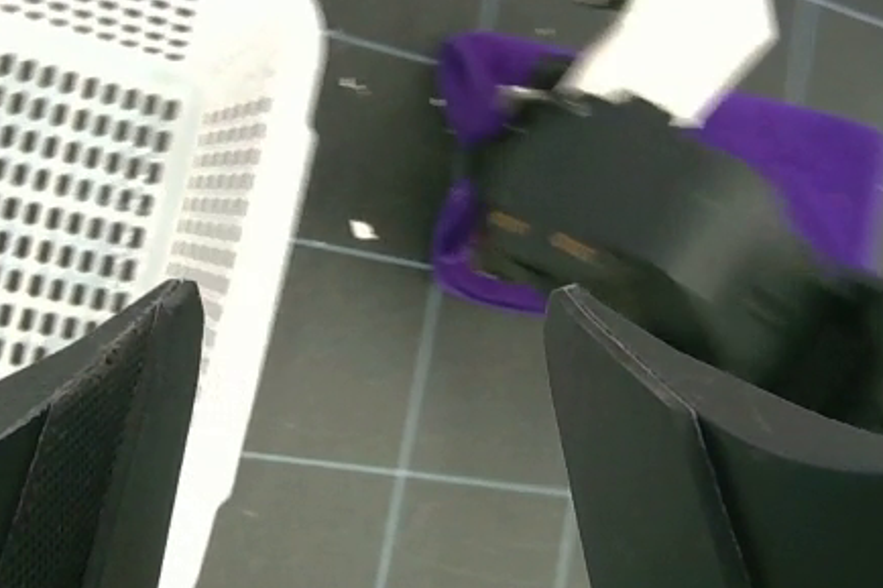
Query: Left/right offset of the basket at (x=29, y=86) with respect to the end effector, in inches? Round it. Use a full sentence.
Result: The left/right displacement of the basket relative to the tool tip is 6 inches left.
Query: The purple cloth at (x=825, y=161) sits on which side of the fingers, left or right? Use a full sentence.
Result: From the hand's current position, the purple cloth at (x=825, y=161) is to the right.
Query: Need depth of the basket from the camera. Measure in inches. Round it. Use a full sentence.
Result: From the lens, the basket is about 14 inches away.
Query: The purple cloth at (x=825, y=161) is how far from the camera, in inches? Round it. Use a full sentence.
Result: The picture puts the purple cloth at (x=825, y=161) at a depth of 19 inches.
